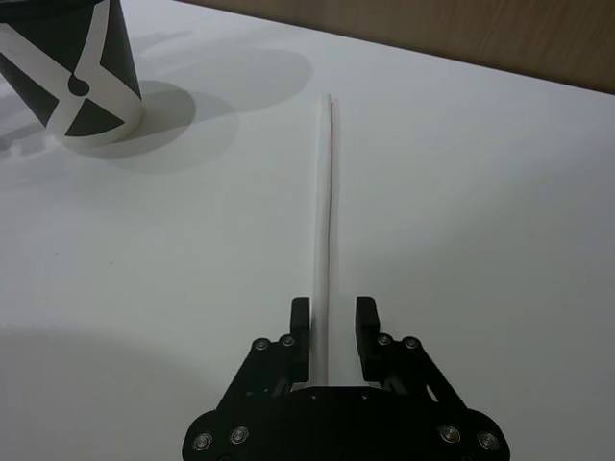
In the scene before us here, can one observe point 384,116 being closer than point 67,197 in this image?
No

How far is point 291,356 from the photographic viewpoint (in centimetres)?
14.5

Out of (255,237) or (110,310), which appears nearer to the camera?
(110,310)

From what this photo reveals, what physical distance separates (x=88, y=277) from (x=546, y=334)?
9.20 inches

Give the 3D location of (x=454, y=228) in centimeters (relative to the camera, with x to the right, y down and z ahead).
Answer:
(8.6, -0.1, 22.4)

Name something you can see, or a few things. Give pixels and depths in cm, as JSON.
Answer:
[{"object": "straw", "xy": [326, 221], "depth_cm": 22.4}]

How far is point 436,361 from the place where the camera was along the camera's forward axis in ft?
0.573

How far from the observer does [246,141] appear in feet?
0.866

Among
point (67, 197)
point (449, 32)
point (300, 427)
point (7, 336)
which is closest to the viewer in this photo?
point (300, 427)

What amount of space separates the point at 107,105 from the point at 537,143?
0.979 feet

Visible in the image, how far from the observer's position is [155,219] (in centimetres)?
22.0

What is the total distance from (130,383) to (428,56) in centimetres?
34.2

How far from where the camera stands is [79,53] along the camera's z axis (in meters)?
0.204

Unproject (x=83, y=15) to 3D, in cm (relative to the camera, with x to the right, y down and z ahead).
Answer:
(-11.6, -11.0, 19.2)

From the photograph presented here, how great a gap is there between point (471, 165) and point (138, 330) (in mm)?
228

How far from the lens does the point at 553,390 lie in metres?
0.168

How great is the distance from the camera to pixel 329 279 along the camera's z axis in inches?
7.86

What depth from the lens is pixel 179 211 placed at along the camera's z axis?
22.4 centimetres
